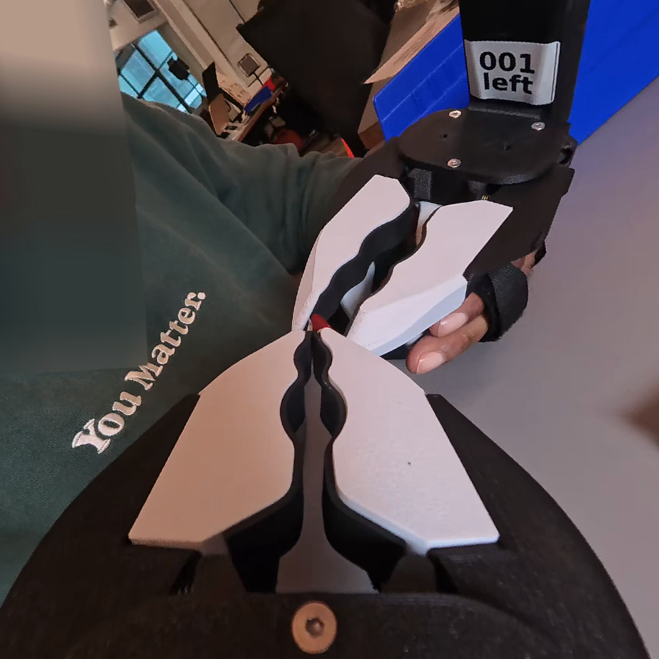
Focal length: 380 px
> Tell me the distance from the viewpoint to point [266, 12]. Measure in millimeters. Format: JSON
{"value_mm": 1063}
> Tell me the distance from the viewpoint to point [339, 202]. Measure in millimeters. Format: JSON
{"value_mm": 188}
> Tell me the distance from the viewpoint to point [293, 110]. Measure in millimeters. Format: JSON
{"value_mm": 3986}
> Tell me the distance from the viewpoint to point [297, 407]. Measure in millimeters. Format: JSON
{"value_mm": 102}
> Tell me the distance from the viewpoint to point [367, 392]. Measure in millimeters. Format: JSON
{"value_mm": 96}
> Tell me the distance from the viewpoint to point [137, 501]. Measure in millimeters. Format: JSON
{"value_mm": 66}
> Tell me how far into the scene point [44, 637] sits, measured from the camera. Measure in millimeters. Format: JSON
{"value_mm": 47}
